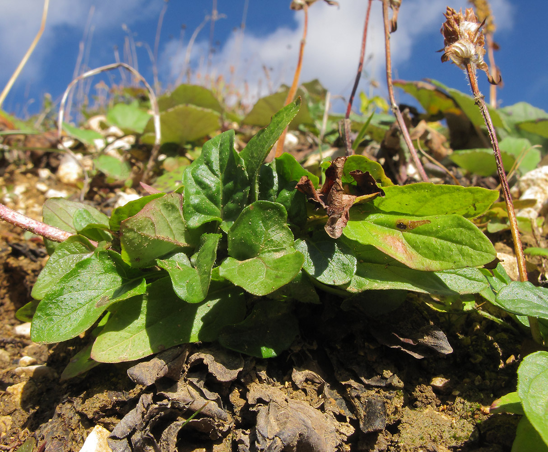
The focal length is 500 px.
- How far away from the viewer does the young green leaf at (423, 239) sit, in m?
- Close to 0.122 meters.
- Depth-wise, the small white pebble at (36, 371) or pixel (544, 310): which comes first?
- Pixel (544, 310) is closer.
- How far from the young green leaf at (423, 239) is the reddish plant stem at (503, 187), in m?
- Somewhere around 0.030 meters.
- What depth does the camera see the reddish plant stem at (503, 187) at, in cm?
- Approximately 13.3 centimeters.
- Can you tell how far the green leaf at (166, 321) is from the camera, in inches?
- Somewhere near 5.1 inches.
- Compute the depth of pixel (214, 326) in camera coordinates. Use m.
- It's 0.130 meters away.
